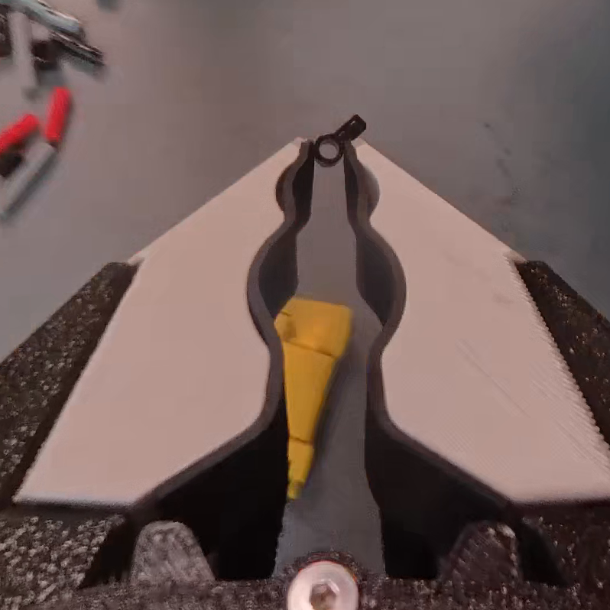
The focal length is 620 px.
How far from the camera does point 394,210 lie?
10.7 centimetres

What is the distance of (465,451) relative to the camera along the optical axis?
0.071 metres

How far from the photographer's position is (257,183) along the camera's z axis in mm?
114

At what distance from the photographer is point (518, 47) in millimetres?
205
